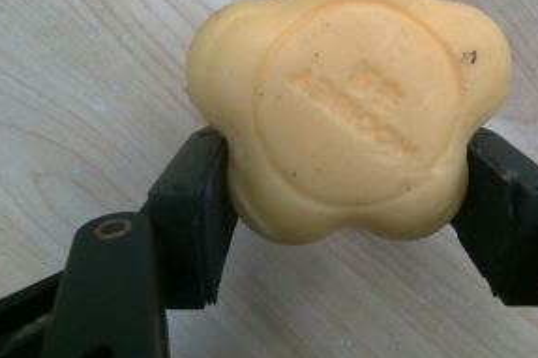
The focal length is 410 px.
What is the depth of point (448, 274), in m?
0.131
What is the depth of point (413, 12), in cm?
6.6
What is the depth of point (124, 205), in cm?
12.7
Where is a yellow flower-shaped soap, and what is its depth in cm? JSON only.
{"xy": [347, 85], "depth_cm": 6.6}
